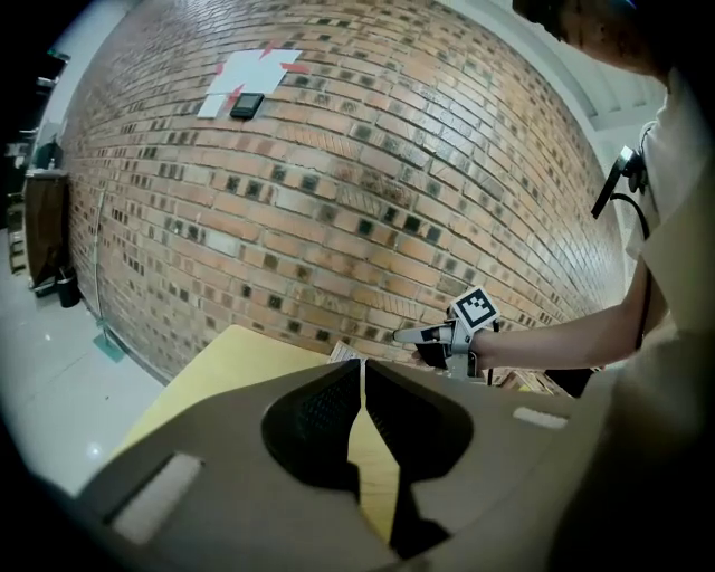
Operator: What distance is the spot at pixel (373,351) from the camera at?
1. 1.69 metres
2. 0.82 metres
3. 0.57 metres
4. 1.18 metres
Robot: 3.
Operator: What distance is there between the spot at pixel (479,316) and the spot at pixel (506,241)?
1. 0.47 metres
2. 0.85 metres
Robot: 1.
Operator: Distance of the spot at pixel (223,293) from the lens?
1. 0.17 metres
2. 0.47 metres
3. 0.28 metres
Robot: 2.
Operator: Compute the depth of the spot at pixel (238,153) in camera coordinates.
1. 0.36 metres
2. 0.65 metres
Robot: 1.
